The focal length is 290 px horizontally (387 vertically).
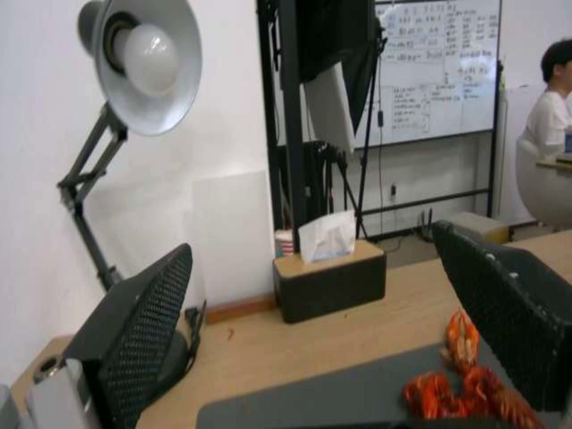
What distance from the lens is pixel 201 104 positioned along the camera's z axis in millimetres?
573

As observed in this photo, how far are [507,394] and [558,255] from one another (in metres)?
0.512

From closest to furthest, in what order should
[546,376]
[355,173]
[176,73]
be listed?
[546,376] → [176,73] → [355,173]

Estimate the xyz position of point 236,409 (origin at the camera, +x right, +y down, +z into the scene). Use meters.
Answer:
(-0.073, 0.209, 0.420)

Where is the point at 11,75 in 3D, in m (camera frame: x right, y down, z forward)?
(-0.484, -0.188, 0.505)

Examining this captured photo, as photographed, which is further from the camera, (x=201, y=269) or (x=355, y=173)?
(x=355, y=173)

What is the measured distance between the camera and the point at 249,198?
23.14 inches

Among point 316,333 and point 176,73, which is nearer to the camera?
point 176,73

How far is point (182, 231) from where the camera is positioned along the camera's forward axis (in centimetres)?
61.3

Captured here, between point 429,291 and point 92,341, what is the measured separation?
0.659 meters

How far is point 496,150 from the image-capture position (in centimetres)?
283.9

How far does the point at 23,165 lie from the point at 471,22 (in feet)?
10.306

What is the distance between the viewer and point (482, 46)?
2.577m

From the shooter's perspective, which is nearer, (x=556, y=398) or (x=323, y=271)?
(x=556, y=398)

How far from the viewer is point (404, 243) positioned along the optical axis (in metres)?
2.916

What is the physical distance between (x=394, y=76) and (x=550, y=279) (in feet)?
8.889

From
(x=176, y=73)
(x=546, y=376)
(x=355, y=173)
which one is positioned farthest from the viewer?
(x=355, y=173)

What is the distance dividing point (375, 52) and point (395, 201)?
1935 millimetres

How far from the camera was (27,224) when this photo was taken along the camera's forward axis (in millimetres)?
556

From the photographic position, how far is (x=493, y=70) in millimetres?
2646

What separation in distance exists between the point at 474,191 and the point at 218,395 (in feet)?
11.335

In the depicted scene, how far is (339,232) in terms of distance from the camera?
624 mm

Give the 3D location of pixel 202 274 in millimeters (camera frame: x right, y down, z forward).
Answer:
(-177, 92, 614)
